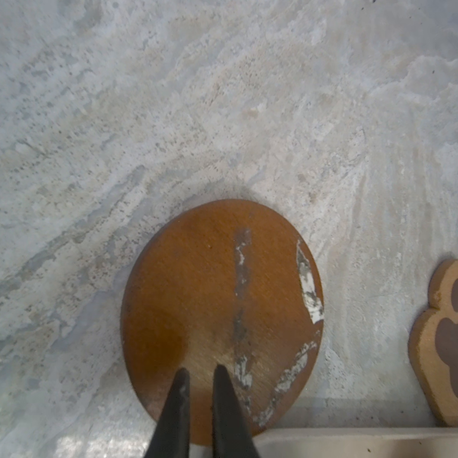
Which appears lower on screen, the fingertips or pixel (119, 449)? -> Pixel (119, 449)
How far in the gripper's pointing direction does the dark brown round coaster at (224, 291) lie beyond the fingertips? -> 36 millimeters
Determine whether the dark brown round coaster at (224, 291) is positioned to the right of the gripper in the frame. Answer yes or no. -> Yes
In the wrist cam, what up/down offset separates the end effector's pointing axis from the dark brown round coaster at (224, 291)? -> Up: 11 millimeters
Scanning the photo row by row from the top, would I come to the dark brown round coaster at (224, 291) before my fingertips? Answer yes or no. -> Yes
